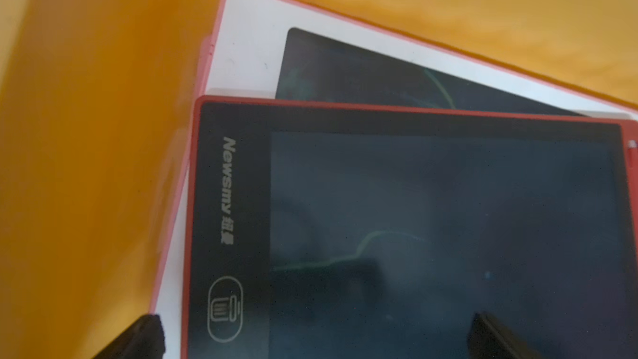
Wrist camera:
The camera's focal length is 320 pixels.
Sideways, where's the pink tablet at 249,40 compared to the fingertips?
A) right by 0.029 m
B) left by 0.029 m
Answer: B) left by 0.029 m
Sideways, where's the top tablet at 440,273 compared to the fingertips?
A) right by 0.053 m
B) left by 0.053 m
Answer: A) right by 0.053 m
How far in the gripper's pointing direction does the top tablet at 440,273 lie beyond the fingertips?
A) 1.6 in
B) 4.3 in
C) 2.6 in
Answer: A) 1.6 in
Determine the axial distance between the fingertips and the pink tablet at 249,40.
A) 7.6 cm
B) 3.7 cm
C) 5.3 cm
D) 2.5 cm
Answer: A) 7.6 cm
